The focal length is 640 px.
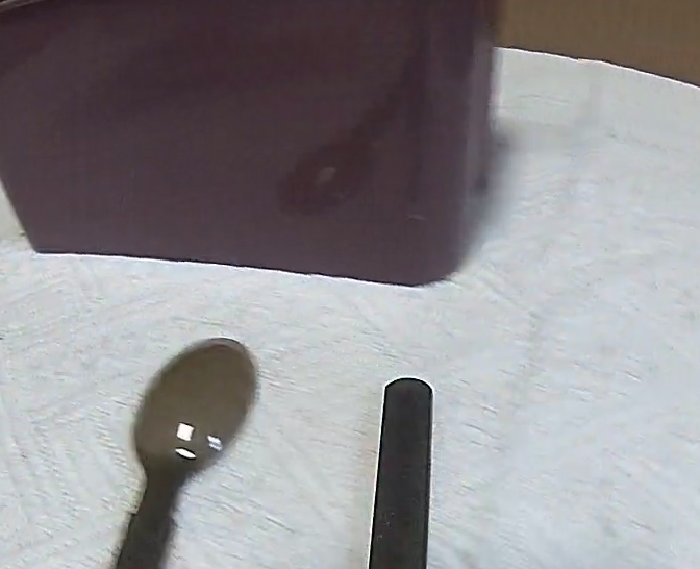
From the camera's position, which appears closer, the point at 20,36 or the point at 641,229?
the point at 20,36

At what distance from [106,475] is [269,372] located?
5.3cm

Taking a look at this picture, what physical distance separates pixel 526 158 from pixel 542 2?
0.16 metres

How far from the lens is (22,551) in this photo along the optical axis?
0.456 ft

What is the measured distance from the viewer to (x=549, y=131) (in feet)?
0.93

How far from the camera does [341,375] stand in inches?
6.88

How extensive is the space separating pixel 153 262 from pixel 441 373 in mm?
115

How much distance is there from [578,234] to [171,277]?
5.59 inches

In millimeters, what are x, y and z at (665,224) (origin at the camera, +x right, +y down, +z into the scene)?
(117, -28, 222)

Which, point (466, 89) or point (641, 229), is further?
point (641, 229)

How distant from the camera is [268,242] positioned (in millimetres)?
206

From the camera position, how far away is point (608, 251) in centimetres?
21.0

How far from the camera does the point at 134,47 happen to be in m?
0.17

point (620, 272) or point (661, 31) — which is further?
point (661, 31)

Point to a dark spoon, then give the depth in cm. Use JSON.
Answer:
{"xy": [403, 490], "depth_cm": 14.1}

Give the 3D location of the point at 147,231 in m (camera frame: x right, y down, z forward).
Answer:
(-0.070, -0.021, 0.218)

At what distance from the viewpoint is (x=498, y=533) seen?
0.437ft

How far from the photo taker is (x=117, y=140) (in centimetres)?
19.5
